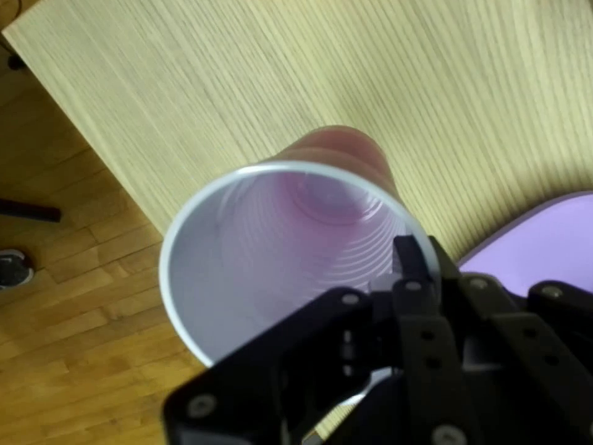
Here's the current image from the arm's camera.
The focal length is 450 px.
Depth to the magenta cup at (283, 247), please. Round it. Tell me briefly.
Answer: 8 inches.
How much further from the camera does the purple tray at (579, 241) appear to be than the spot at (228, 373)? Round it. Tell me briefly.
Answer: Depth difference is 8 inches.
The purple tray at (579, 241) from the spot at (79, 302), distance? Round it. Tell me briefly.
Answer: Looks like 54 inches.
What's the depth of the spot at (79, 302) in this frame? Round it. Tell me briefly.
Answer: I'd say 55 inches.
Ranking the spot at (77, 195) and the spot at (303, 24) by distance from the camera, which comes out farther? Tell me briefly.
Answer: The spot at (77, 195) is the more distant one.
In terms of distance from the camera, by what margin does the spot at (58, 164) exceed the spot at (371, 95)? Round it. Tell me briefly.
Answer: Approximately 36 inches.
Let me know the depth of the spot at (261, 81). Round it. Tell me briefly.
Answer: Estimated at 12 inches.
Measure the magenta cup at (283, 247) to the spot at (261, 81), straight line. Round it. Tell me briefly.
Answer: roughly 6 inches
